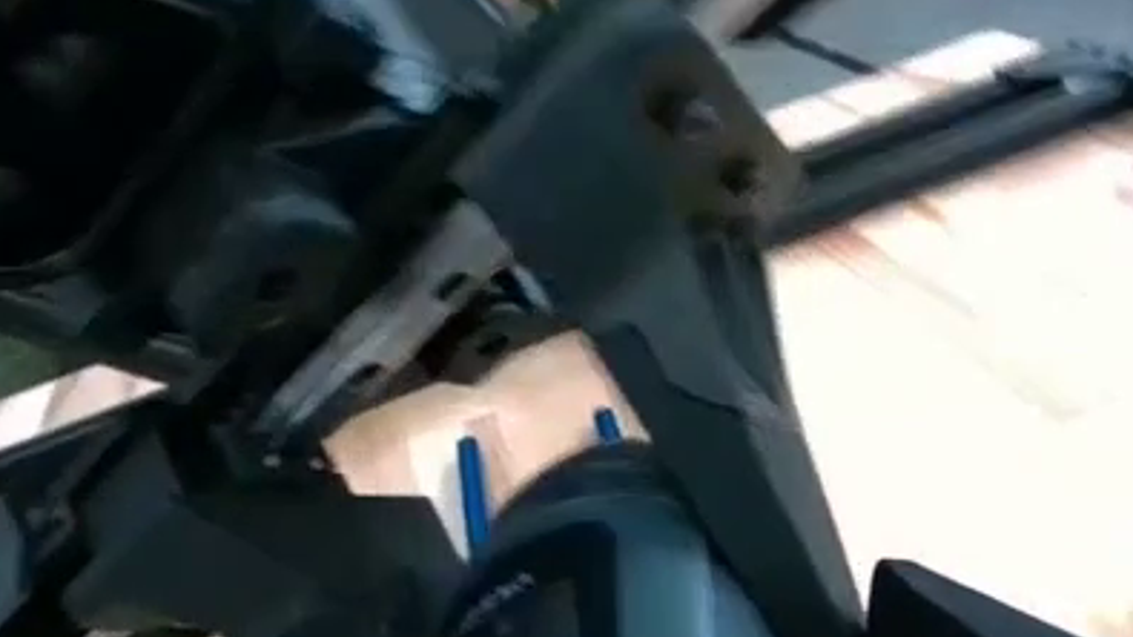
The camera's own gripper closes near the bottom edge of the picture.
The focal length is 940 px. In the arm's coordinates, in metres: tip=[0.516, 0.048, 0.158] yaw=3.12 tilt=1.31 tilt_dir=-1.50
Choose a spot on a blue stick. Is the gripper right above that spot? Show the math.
Blue stick: pixel (471, 463)
Where the gripper would land: (667, 615)
Gap right in the image ≈ -0.109 m
Gap up in the image ≈ 0.261 m
Image right, in the arm's axes = (cos(yaw), sin(yaw)) = (cos(3.12), sin(3.12)) = (-1.000, 0.022)
Image up, in the arm's axes = (-sin(yaw), cos(yaw)) = (-0.022, -1.000)
Move = gap right · image right + gap up · image up = -0.109 · (-1.000, 0.022) + 0.261 · (-0.022, -1.000) = (0.103, -0.263) m
Goal = tip + move = (0.516, 0.048) + (0.103, -0.263) = (0.619, -0.215) m
Distance to move = √(0.103² + (-0.263)²) = 0.282 m
Lined up (within 0.02 m)? 0.282 ≥ 0.02, so no
